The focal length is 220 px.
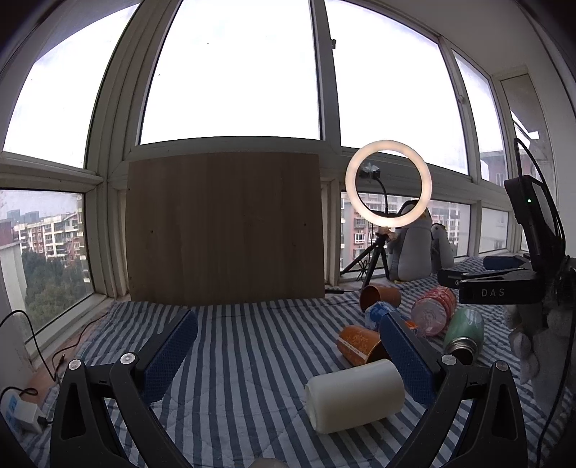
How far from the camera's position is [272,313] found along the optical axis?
0.488 meters

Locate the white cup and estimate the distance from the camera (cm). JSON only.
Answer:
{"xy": [355, 394], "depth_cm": 17.7}

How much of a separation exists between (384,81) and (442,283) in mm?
905

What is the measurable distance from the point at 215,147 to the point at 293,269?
41.0cm

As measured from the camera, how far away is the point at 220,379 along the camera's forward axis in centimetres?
27.1

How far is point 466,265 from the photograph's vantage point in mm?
668

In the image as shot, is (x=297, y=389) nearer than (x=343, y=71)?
Yes

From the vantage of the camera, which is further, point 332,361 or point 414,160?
point 414,160

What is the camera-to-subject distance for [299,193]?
23.23 inches

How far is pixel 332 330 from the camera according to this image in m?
0.415

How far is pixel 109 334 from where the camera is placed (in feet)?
1.040

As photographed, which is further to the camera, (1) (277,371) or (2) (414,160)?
(2) (414,160)

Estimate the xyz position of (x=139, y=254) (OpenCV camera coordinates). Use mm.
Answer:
(-401, 25, 499)

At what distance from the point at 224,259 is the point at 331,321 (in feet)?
0.987

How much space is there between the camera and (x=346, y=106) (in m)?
0.661

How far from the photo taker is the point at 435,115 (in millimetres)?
773

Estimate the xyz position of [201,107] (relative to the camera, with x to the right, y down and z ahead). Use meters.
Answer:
(-0.273, -0.429, 0.554)

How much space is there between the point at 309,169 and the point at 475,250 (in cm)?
104.6
